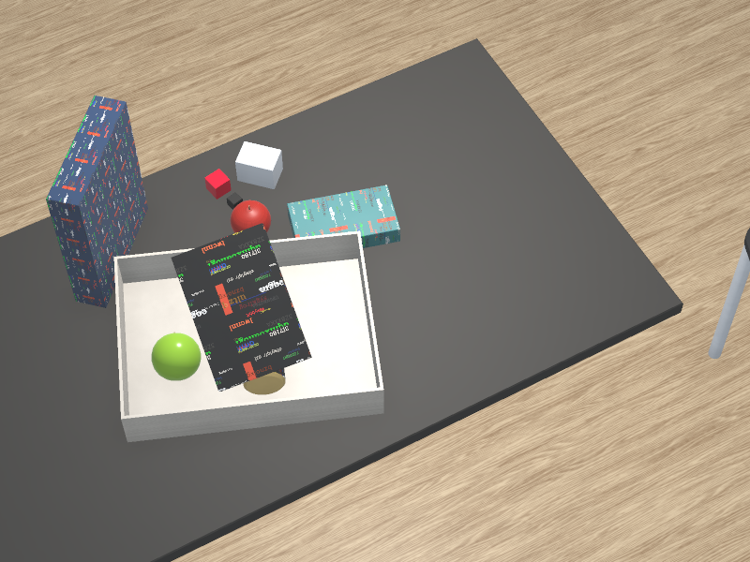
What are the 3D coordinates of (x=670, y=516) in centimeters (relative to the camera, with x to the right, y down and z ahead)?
(61.6, 49.1, 331.0)

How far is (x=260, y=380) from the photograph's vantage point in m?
2.46

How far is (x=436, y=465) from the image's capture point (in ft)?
11.08

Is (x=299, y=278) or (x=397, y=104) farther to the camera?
(x=397, y=104)

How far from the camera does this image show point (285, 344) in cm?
243.6

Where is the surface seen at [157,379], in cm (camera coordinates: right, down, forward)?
(-34.4, 15.7, 252.0)

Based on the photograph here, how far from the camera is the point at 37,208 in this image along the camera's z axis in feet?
12.32

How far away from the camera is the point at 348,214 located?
2658 mm

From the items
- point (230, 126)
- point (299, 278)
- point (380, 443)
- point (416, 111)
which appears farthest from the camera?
point (230, 126)

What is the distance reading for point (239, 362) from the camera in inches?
96.04

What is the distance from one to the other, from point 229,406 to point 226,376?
5.3cm

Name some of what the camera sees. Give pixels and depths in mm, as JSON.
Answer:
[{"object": "box", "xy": [348, 215], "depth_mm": 2656}, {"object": "cube", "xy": [217, 184], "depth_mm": 2700}]

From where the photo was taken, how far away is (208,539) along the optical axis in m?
2.39

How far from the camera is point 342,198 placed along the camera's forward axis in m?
2.68

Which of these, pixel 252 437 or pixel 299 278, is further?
pixel 299 278

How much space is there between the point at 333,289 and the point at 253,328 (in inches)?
8.49

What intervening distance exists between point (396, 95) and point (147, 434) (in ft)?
2.62

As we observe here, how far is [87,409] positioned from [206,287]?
0.27 m
